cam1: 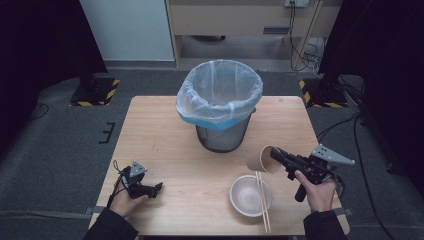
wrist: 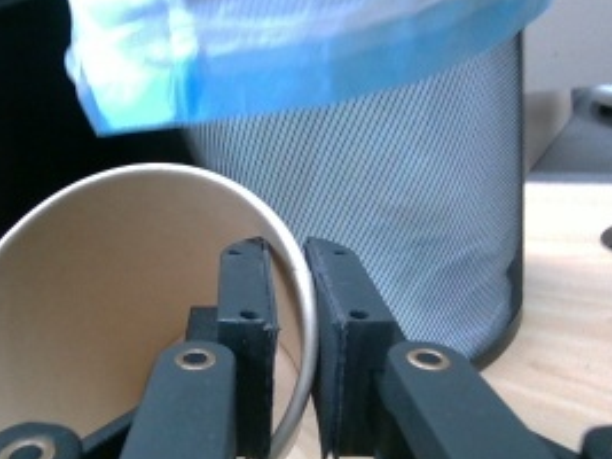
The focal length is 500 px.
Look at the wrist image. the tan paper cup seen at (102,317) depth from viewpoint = 0.162m
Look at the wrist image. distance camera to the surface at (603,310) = 0.356m
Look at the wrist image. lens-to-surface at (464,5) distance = 0.220m
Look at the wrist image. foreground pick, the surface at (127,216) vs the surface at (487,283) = the surface at (127,216)
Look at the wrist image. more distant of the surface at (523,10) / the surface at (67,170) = the surface at (67,170)
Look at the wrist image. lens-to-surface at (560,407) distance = 0.299m
